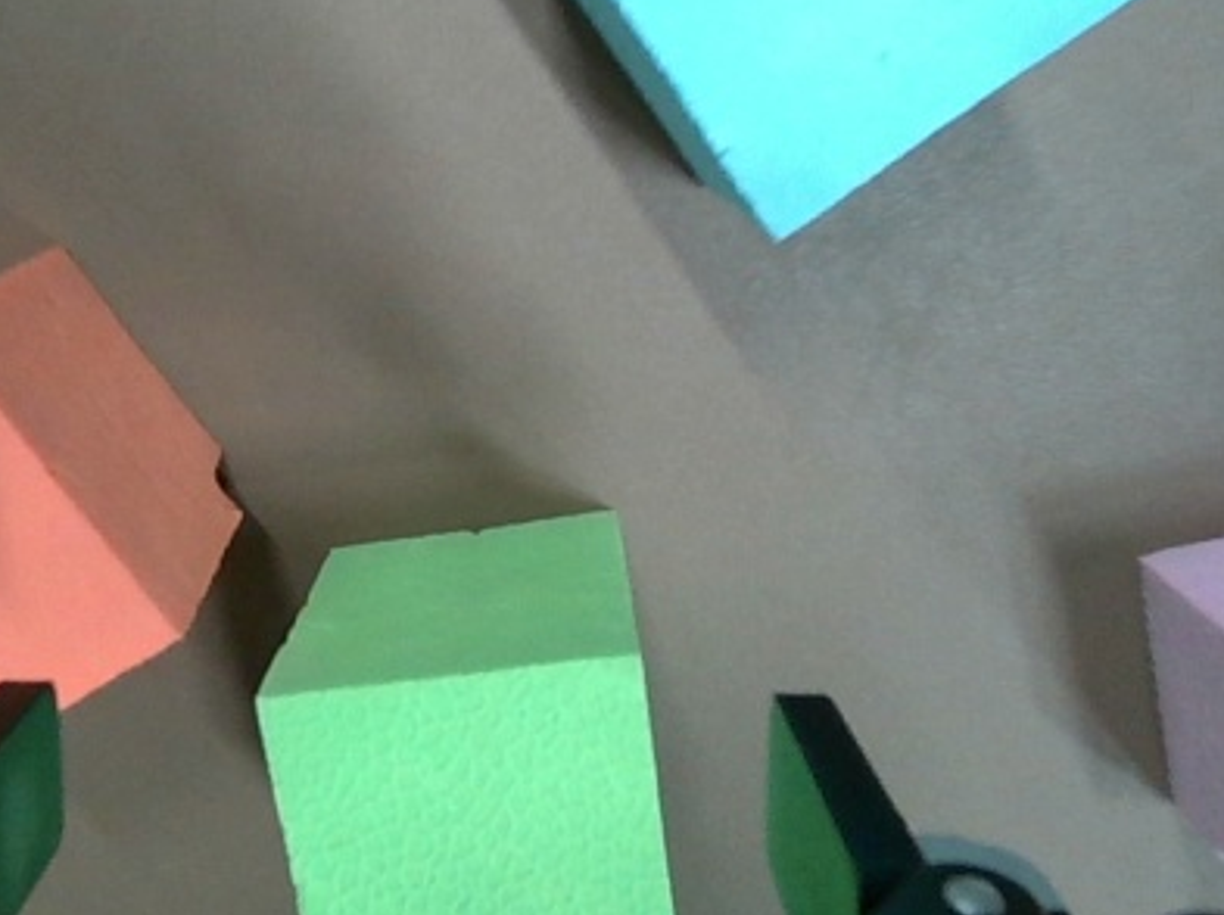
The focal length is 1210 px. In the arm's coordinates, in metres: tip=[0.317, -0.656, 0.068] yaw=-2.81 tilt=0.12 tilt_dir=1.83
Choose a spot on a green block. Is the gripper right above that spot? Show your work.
Green block: pixel (468, 798)
Spot straight below the gripper: (423, 700)
Gap right in the picture: about 0.006 m
Gap up in the picture: about -0.015 m
Picture right, in the arm's axes = (cos(yaw), sin(yaw)) = (cos(-2.81), sin(-2.81)) = (-0.946, -0.326)
Picture up, in the arm's axes = (-sin(yaw), cos(yaw)) = (0.326, -0.946)
Move = gap right * picture right + gap up * picture up = 0.006 * (-0.946, -0.326) + (-0.015) * (0.326, -0.946) = (-0.011, 0.012) m
Target = tip + move = (0.317, -0.656) + (-0.011, 0.012) = (0.306, -0.644) m
Length of the move = sqrt((-0.011)^2 + 0.012^2) = 0.016 m
Lined up (within 0.02 m)? 0.016 < 0.02, so yes
